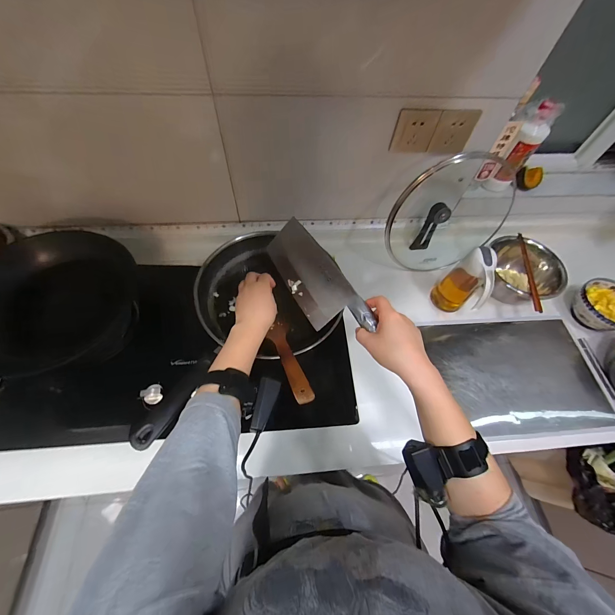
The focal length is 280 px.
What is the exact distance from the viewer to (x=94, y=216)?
32.20 inches

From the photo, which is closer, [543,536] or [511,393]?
[543,536]

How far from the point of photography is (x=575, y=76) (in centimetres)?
74.3

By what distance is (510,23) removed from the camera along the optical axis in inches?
18.79

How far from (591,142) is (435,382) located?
3.023ft

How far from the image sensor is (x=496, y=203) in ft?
2.58

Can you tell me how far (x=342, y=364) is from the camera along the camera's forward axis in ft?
2.06

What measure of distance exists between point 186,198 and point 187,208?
3.2 cm

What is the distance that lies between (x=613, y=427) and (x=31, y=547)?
72.06 inches

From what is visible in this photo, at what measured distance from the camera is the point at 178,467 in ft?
0.88

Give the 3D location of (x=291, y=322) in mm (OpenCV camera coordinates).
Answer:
(-36, 35, 638)

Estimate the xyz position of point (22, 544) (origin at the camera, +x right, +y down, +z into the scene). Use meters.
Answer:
(-0.986, 0.821, 0.974)

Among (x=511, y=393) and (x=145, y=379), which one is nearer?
(x=511, y=393)

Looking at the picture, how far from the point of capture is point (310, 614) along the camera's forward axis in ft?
0.67

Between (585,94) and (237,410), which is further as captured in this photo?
(585,94)

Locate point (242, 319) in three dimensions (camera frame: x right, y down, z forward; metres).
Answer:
(-0.100, 0.018, 0.435)

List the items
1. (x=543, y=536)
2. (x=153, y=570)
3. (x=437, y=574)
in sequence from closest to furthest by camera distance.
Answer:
(x=153, y=570), (x=437, y=574), (x=543, y=536)

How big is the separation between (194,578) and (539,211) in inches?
49.59

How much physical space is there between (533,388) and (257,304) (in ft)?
2.16

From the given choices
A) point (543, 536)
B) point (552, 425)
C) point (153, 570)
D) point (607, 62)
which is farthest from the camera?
point (607, 62)

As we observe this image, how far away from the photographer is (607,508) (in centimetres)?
60.7

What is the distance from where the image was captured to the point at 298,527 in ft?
1.27

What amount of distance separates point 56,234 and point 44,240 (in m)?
0.03
